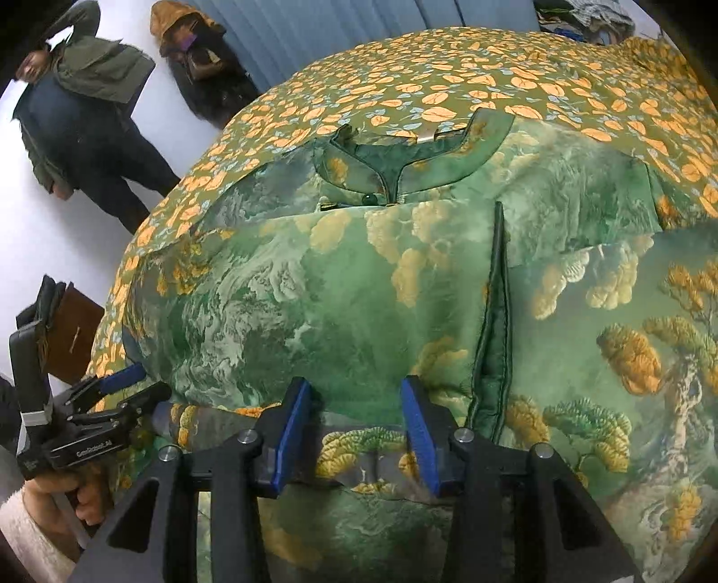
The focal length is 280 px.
* **point x=345, y=345 or point x=397, y=491 in front:** Point x=397, y=491.
* **front-most of point x=580, y=330, point x=359, y=406:** Point x=580, y=330.
* **point x=495, y=256 camera depth:** 4.1 in.
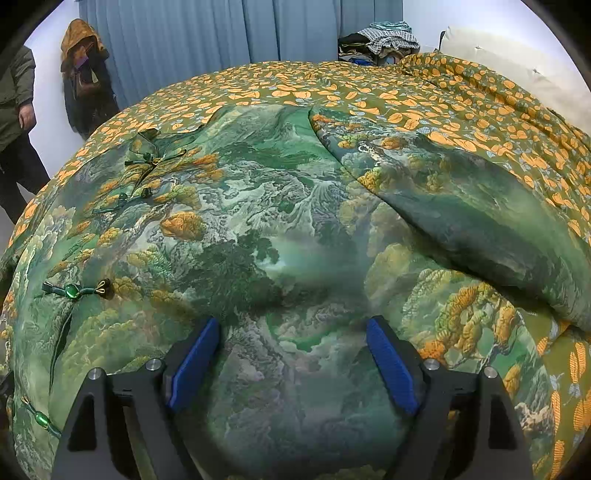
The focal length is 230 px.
* **point x=409, y=84 or point x=178, y=297 in front:** Point x=178, y=297.
* **front-most of point x=188, y=144, point x=288, y=246:** Point x=288, y=246.
* **point x=156, y=428 camera depth:** 1.5 in.
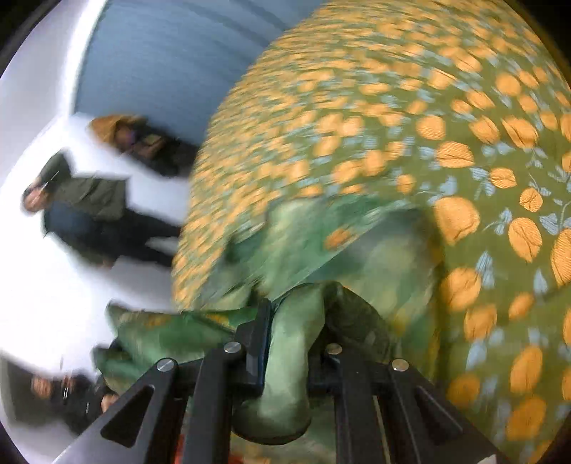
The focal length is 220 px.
* **point x=112, y=201 or point x=260, y=323 in front:** Point x=260, y=323.
* **front-most of point x=246, y=157, point x=321, y=389:** Point x=321, y=389.
* **point x=144, y=126 camera depth:** 65.8 in.
